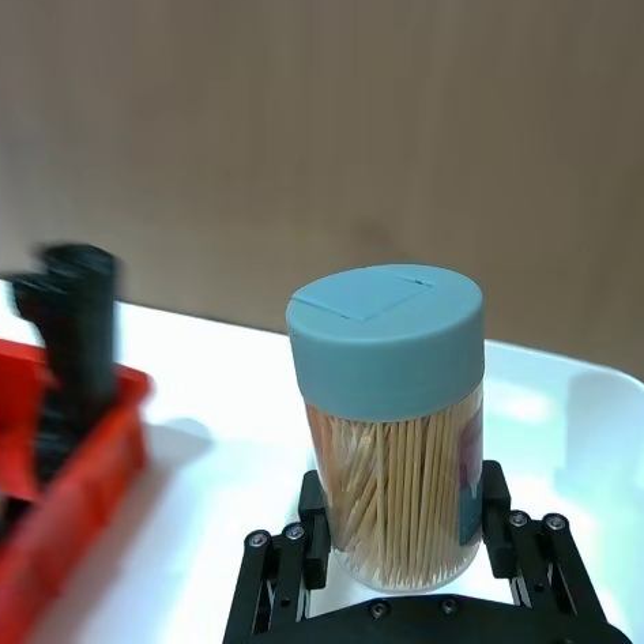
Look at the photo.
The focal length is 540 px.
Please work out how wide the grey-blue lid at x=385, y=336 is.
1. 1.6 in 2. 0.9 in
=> 1
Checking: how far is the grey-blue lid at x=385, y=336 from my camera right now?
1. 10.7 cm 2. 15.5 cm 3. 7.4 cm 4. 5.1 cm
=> 1
